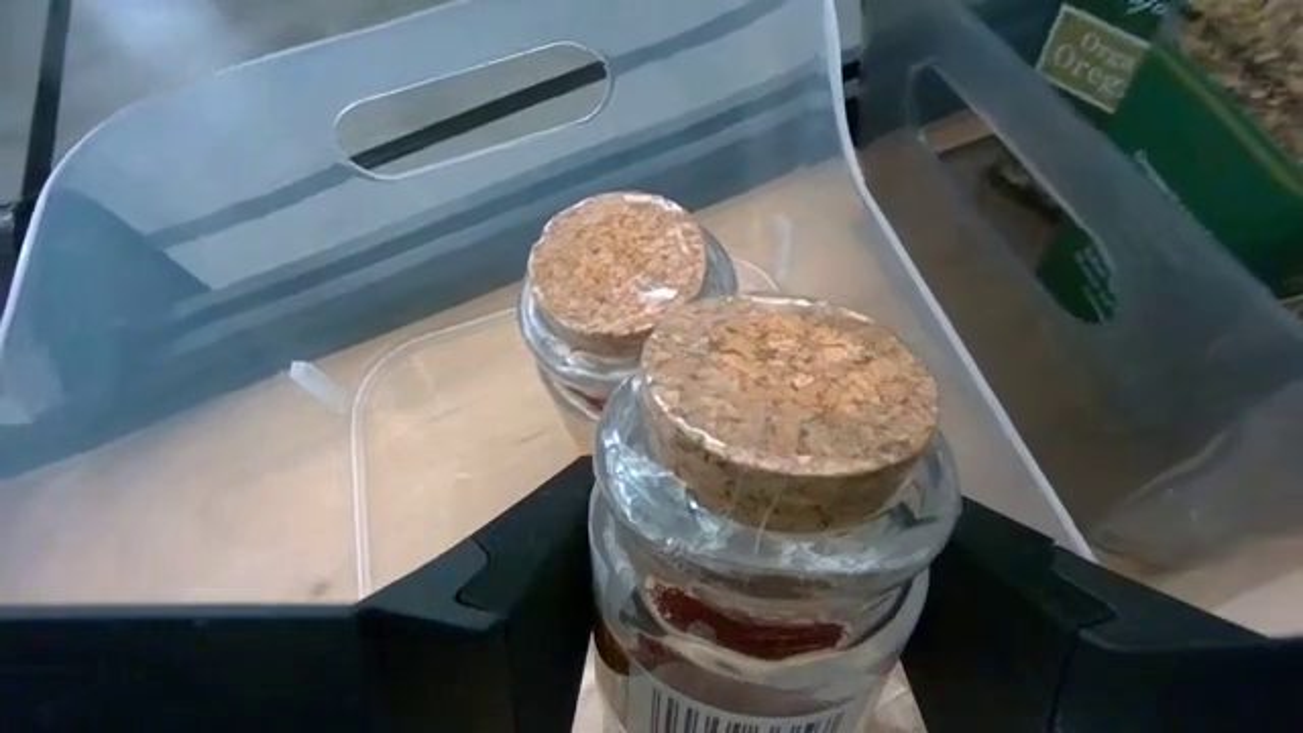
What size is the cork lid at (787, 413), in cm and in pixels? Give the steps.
Real span: about 3.0 cm
Endpoints: (644, 413), (937, 413)
Apparent span = 937 - 644 = 293 px
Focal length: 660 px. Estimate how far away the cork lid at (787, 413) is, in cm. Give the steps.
Distance from the camera = focal length * real span / apparent span = 660 * 3.0 / 293 = 6.8 cm
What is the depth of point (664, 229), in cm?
10.6
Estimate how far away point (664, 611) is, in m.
0.070
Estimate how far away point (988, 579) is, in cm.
6.8
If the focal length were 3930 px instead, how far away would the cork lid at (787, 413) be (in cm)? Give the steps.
Distance from the camera = focal length * real span / apparent span = 3930 * 3.0 / 293 = 40.2 cm
